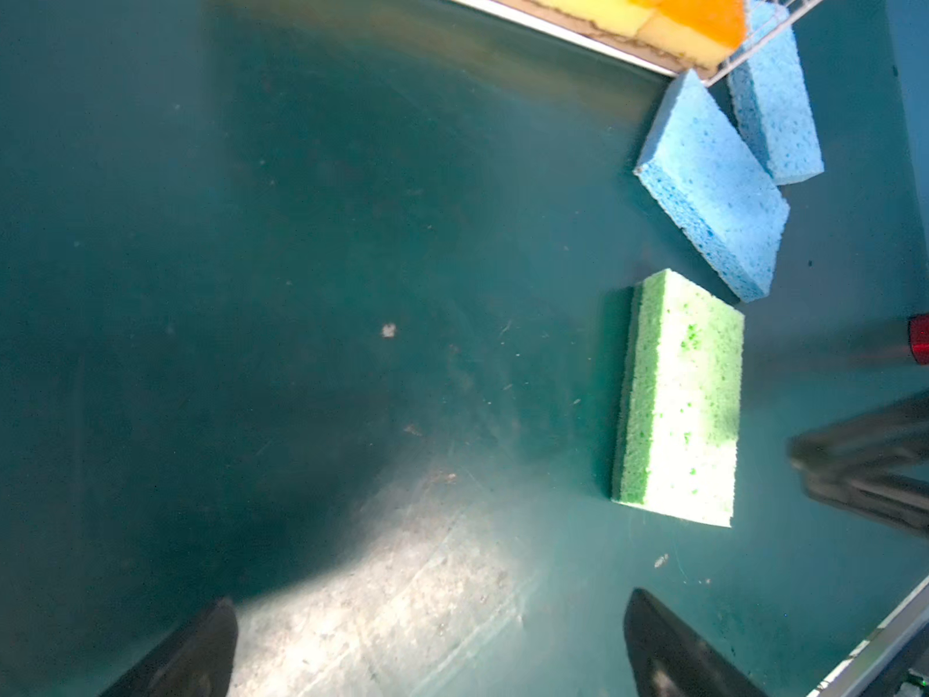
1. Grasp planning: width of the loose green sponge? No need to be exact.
about 7 cm
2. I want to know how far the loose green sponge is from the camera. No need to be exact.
about 19 cm
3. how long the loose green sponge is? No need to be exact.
about 11 cm
